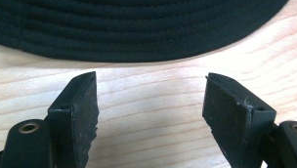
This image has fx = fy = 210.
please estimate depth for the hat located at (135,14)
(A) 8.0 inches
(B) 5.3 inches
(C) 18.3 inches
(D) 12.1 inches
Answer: (B)
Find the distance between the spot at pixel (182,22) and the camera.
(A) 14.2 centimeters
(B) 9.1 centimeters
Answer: (A)
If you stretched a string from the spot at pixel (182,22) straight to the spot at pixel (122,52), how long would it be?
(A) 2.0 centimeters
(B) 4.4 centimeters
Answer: (B)
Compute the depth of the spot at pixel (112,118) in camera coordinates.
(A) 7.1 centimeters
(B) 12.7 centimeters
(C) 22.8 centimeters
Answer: (B)
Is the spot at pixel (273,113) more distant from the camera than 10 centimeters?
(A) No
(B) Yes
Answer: (A)
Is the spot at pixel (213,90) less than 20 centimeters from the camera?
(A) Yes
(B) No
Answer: (A)
